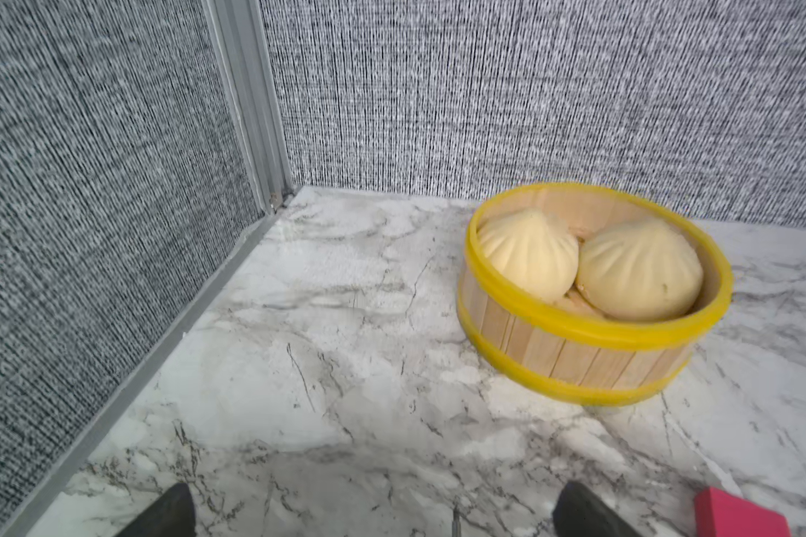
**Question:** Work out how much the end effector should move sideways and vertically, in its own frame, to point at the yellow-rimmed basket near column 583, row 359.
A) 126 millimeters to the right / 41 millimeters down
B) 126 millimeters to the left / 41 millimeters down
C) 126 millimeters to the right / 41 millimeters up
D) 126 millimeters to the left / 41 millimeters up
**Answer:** A)

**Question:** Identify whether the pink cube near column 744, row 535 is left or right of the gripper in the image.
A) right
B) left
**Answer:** A)

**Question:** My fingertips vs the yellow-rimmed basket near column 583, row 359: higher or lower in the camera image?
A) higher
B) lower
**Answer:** B)

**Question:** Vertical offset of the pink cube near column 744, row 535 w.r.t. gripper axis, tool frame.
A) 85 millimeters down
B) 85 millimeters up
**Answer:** A)

